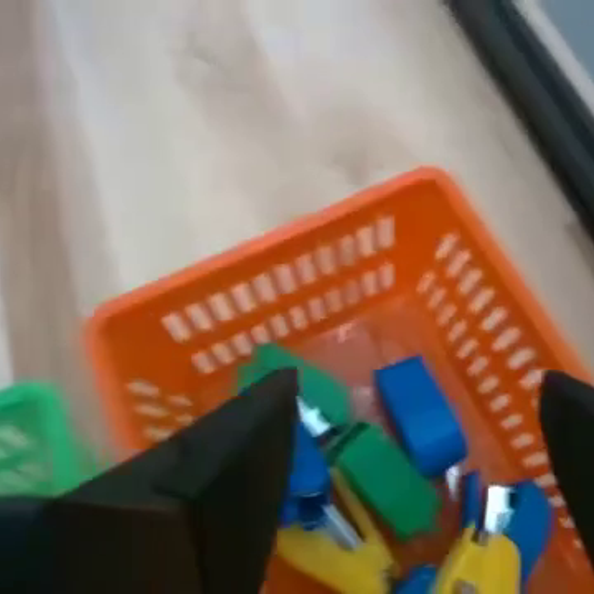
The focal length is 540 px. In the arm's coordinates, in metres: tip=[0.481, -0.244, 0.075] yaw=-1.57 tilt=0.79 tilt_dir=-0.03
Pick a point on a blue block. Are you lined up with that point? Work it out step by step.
Blue block: at (411, 395)
Going straight down, the gripper lands at: (397, 447)
Gap right in the image ≈ 0.005 m
Gap up in the image ≈ 0.017 m
Image right, in the arm's axes = (cos(yaw), sin(yaw)) = (cos(-1.57), sin(-1.57)) = (0.001, -1.000)
Image up, in the arm's axes = (-sin(yaw), cos(yaw)) = (1.000, 0.001)
Move = gap right × image right + gap up × image up = 0.005 × (0.001, -1.000) + 0.017 × (1.000, 0.001) = (0.017, -0.005) m
New position = tip + move = (0.481, -0.244) + (0.017, -0.005) = (0.498, -0.249) m
Distance to move = √(0.017² + (-0.005)²) = 0.018 m
Lined up (within 0.02 m)? 0.018 < 0.02, so yes
